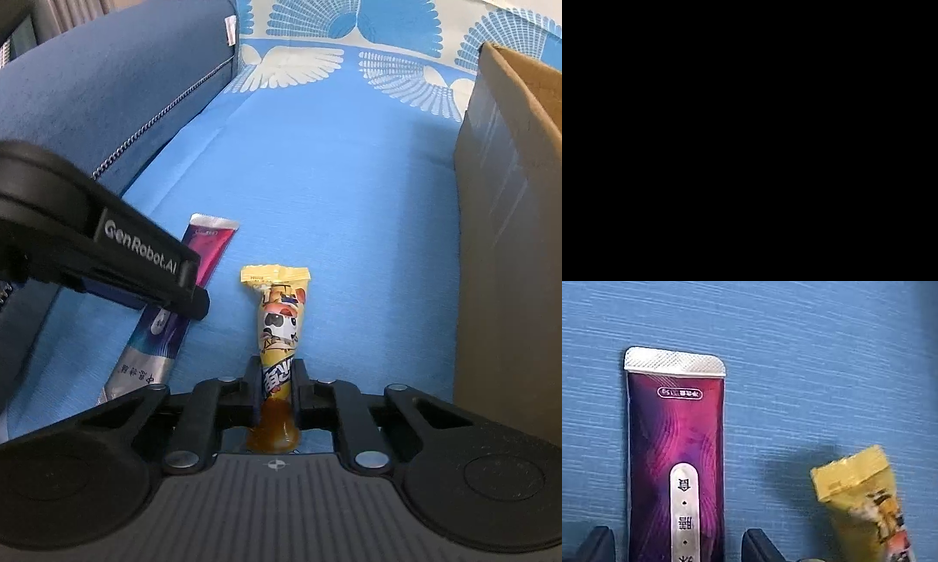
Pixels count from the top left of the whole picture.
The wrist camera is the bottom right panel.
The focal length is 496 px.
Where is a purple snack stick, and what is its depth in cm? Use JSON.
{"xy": [676, 507], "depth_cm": 17.6}
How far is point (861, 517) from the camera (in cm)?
17.4
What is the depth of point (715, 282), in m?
0.224
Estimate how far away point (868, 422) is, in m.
0.218
